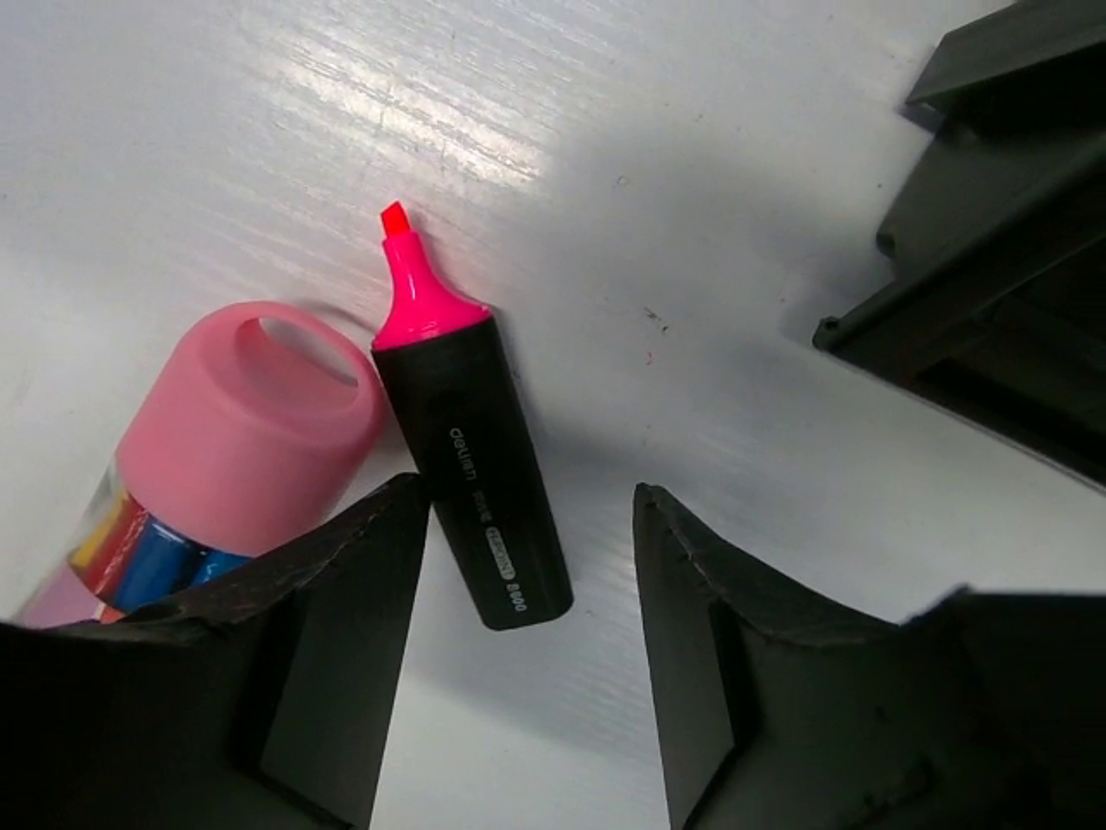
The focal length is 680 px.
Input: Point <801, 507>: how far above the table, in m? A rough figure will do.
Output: 0.00 metres.
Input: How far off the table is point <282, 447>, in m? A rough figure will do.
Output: 0.03 metres.
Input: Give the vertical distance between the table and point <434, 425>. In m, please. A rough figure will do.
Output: 0.02 metres.
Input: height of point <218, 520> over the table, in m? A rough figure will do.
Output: 0.04 metres.
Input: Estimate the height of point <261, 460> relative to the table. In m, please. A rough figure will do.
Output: 0.04 metres.
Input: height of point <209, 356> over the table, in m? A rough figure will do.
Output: 0.03 metres.
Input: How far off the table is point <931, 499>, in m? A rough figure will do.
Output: 0.00 metres.
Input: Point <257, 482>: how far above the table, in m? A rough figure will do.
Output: 0.04 metres.
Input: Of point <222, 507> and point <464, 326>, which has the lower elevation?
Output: Point <464, 326>.
